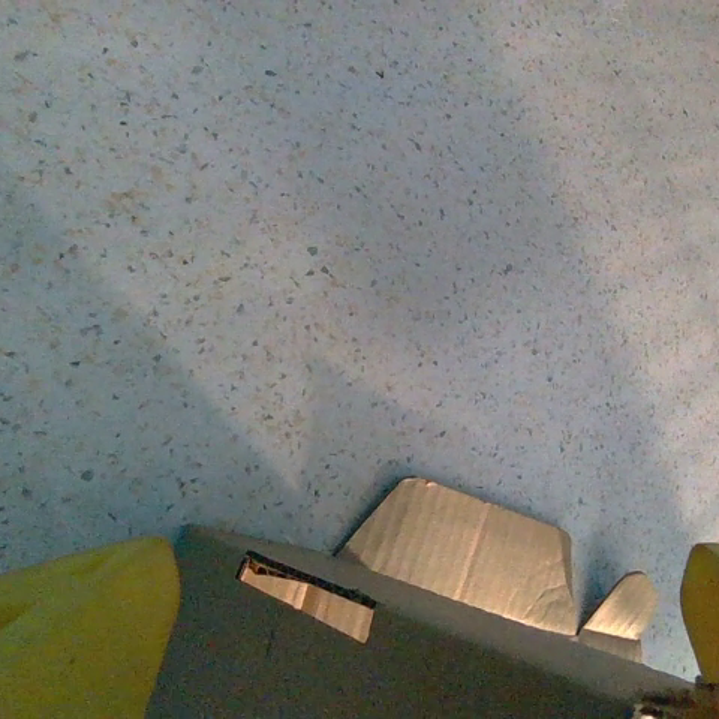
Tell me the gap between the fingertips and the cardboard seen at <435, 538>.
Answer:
156mm
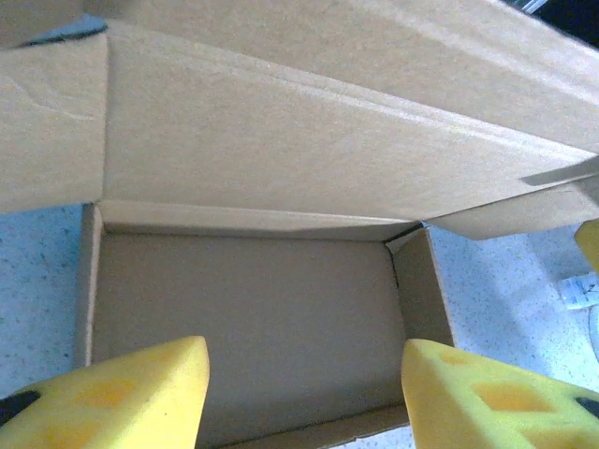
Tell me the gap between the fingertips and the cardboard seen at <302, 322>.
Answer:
221mm
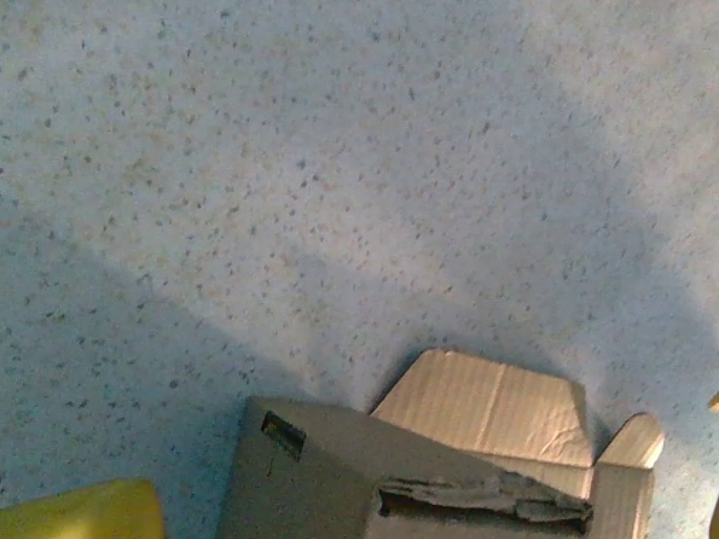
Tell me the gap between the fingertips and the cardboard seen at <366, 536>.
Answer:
13mm
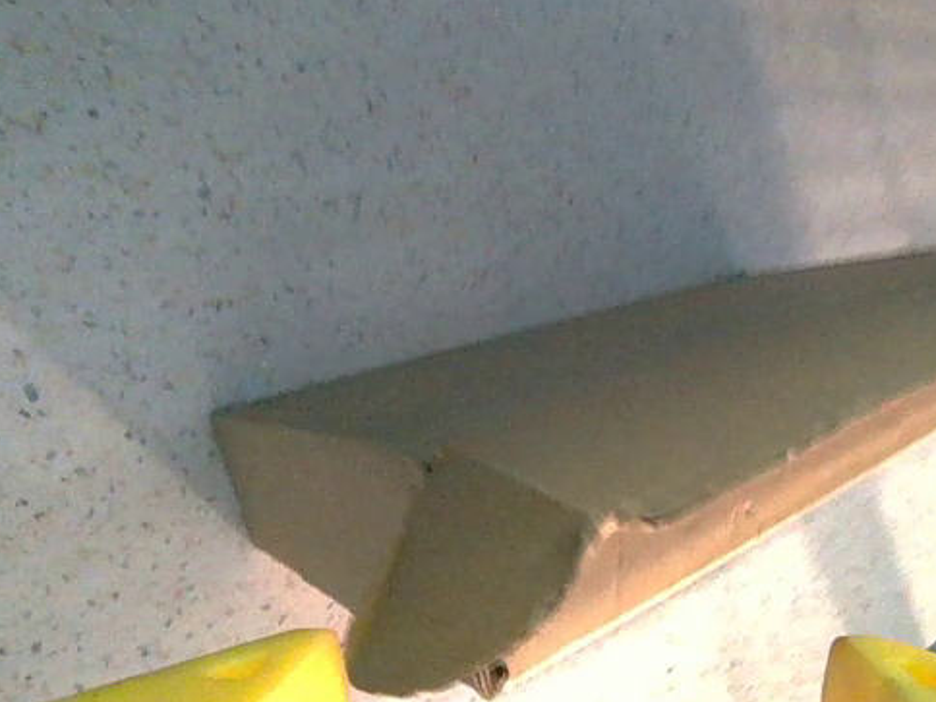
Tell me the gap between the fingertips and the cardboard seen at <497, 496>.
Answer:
34mm
